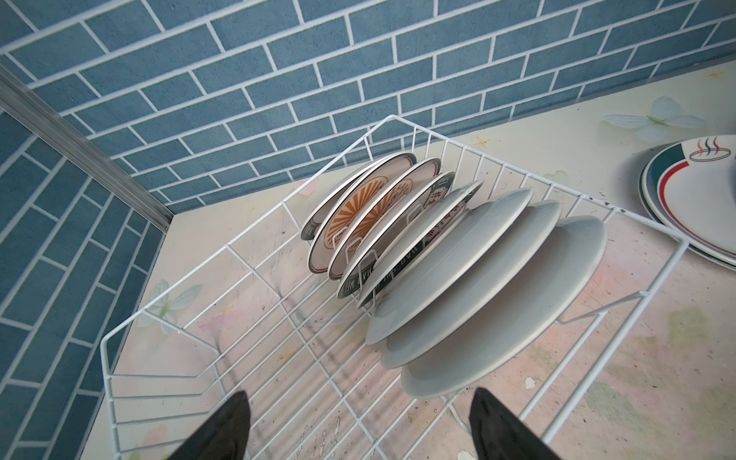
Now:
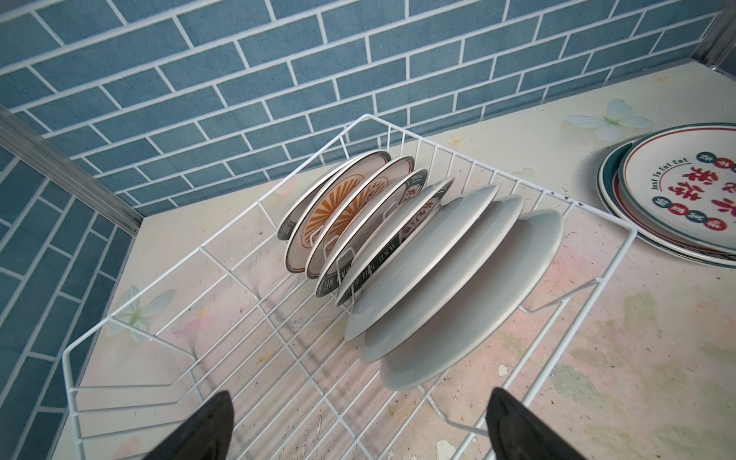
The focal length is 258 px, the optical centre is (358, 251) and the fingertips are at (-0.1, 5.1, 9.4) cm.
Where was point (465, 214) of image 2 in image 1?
[496, 220]
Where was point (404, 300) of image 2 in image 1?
[430, 307]
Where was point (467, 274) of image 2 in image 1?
[499, 283]
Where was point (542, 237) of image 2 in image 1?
[581, 246]
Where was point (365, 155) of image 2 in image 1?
[391, 157]
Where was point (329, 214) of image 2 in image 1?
[353, 216]
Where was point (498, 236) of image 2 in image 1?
[534, 244]
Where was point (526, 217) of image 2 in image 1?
[561, 223]
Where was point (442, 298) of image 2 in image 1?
[471, 307]
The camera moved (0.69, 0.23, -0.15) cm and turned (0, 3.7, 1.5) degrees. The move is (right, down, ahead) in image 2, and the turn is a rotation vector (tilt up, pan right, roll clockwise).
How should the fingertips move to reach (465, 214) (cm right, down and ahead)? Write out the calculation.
Match in image 1: (496, 220)
Lens distortion: small
With the camera's turn undone = (496, 220) rotated by (0, -3.7, -1.5) degrees = (474, 218)
Parallax in x = 474 - 465 = 9 px, too small to triangulate
Depth by eye ≈ 18.1 cm
Right of the camera ≈ 7.6 cm
Down from the camera ≈ -2.4 cm
Offset = (right, down, depth) - fingertips = (7.6, -2.4, 18.1) - (-0.1, 5.1, 9.4) = (7.7, -7.5, 8.7) cm
Between the fingers? no
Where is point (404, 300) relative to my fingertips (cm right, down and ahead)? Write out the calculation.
Match in image 1: (430, 307)
Lens distortion: small
With the camera's turn undone = (430, 307) rotated by (0, -3.7, -1.5) degrees = (414, 304)
Parallax in x = 414 - 404 = 10 px
Pixels from centre = 414 - 358 = 56 px
Depth = (focal length * move right - pixels from centre * move ahead) / parallax = (258 * 0.69 - 56 * (-0.15)) / 10 = (178.02 - (-8.4)) / 10 = 186.42 / 10 = 18.6 cm
Right of the camera ≈ 3.4 cm
Down from the camera ≈ 3.3 cm
Offset = (right, down, depth) - fingertips = (3.4, 3.3, 18.6) - (-0.1, 5.1, 9.4) = (3.5, -1.8, 9.2) cm
Between the fingers? no
